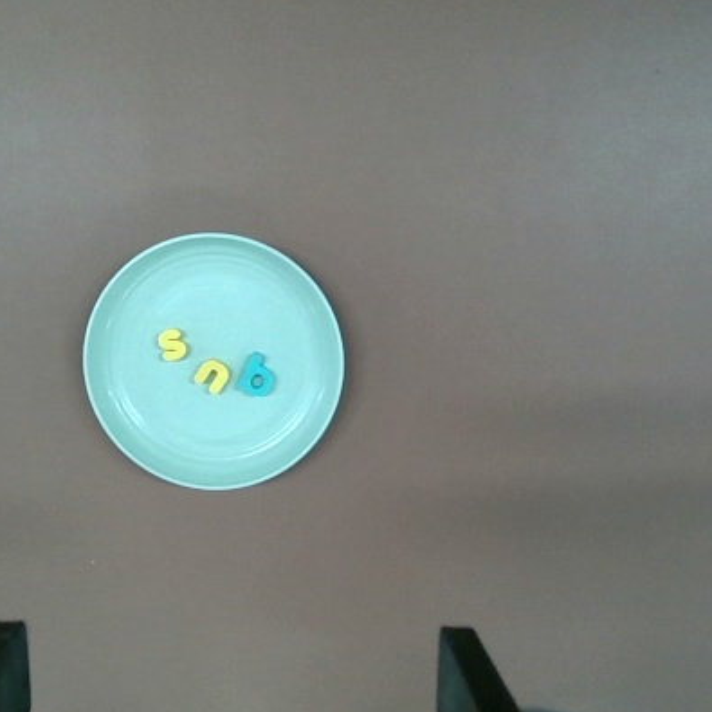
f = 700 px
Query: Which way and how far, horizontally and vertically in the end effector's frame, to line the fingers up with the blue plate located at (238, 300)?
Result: left 2.2 cm / up 8.4 cm
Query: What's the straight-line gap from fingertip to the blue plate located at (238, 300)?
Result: 40.1 cm
